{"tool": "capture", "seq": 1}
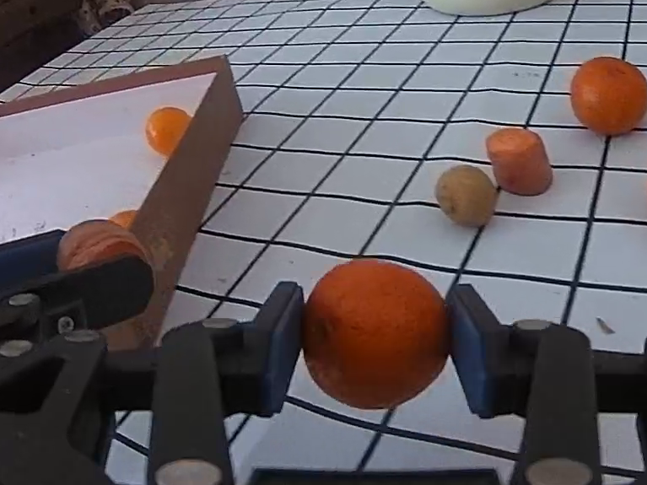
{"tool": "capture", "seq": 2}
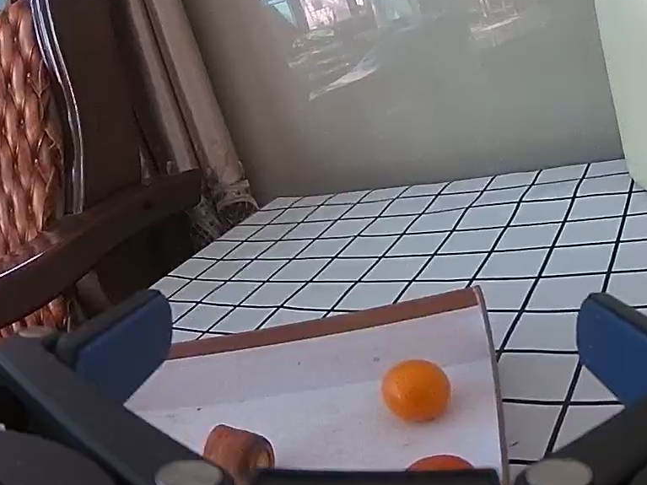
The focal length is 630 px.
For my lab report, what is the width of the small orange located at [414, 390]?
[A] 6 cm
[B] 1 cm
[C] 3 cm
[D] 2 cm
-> C
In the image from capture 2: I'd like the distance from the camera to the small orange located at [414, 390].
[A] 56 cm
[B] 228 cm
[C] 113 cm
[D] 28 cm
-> D
